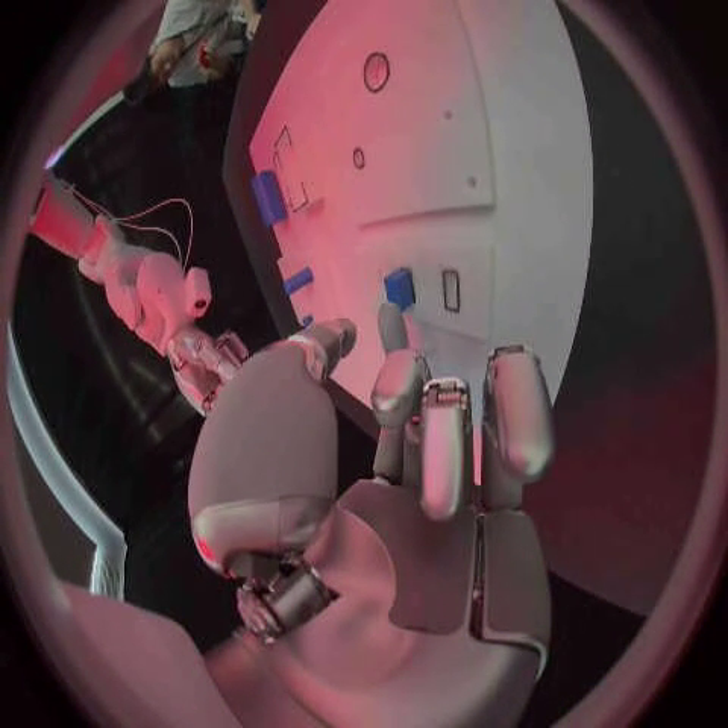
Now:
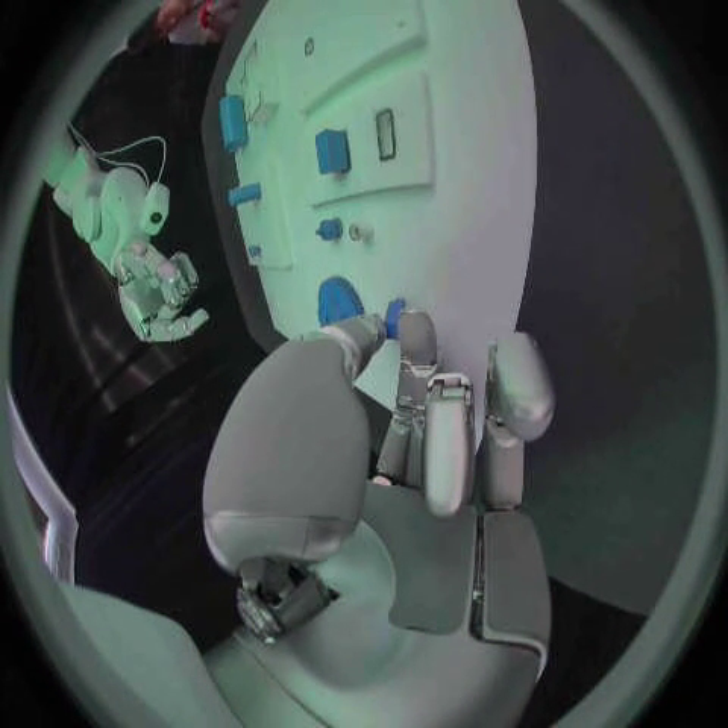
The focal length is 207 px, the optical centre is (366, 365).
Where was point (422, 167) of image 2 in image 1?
[483, 328]
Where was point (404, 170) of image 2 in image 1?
[466, 325]
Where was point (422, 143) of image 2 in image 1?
[484, 308]
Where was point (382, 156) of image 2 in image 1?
[447, 306]
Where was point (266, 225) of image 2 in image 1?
[318, 305]
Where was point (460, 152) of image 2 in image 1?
[514, 320]
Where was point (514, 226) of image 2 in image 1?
[547, 379]
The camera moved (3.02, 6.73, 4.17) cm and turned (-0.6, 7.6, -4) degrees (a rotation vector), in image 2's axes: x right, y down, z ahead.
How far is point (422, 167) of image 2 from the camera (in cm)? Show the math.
In image 1: (483, 328)
Lens distortion: too large to triangulate
Depth ≈ 8.7 cm
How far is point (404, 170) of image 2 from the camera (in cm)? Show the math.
In image 1: (466, 325)
Lens distortion: too large to triangulate
Depth ≈ 9.4 cm
